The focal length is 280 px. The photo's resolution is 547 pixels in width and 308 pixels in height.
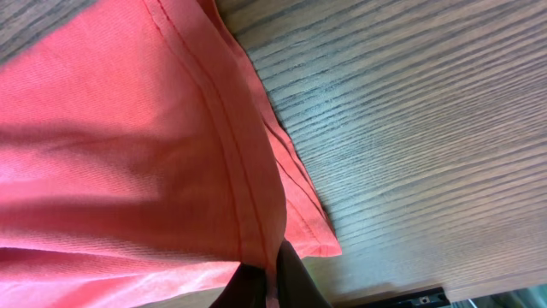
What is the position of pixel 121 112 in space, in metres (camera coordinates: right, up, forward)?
(-0.072, 0.019, 0.132)

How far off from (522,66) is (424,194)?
98mm

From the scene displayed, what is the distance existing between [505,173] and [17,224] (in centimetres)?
32.1

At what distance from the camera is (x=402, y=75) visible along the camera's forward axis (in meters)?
0.137

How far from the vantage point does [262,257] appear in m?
0.080

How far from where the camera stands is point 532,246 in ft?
0.849

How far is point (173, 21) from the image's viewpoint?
11.0 cm

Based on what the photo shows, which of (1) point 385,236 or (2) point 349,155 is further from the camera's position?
(1) point 385,236

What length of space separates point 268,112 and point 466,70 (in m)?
0.101

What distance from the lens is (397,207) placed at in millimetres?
208

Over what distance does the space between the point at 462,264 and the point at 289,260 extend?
0.942 ft

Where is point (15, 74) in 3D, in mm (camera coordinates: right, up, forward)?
(-114, 35, 123)

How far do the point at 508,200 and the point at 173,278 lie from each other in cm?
27.5

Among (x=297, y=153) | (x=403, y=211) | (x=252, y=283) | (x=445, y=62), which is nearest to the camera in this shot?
(x=252, y=283)

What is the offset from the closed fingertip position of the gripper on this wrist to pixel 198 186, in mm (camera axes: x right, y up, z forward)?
(-39, 17, 56)

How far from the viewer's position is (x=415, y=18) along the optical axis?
0.120m

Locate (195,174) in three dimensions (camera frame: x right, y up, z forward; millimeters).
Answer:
(-41, -12, 149)

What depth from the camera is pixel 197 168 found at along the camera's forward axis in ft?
0.481

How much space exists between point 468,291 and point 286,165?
0.308 m

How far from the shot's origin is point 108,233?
167 mm

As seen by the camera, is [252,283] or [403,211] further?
[403,211]

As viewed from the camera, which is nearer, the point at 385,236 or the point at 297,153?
the point at 297,153

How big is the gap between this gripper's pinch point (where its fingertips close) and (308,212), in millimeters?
97

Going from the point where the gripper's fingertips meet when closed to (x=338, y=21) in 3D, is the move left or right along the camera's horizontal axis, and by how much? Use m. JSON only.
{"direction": "right", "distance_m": 0.030}

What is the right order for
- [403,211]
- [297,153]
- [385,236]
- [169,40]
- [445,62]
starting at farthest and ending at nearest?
[385,236], [403,211], [297,153], [445,62], [169,40]

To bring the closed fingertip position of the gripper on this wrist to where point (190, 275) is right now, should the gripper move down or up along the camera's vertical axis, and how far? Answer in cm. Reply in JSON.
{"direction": "down", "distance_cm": 6.7}

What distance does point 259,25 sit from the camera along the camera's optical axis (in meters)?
0.118
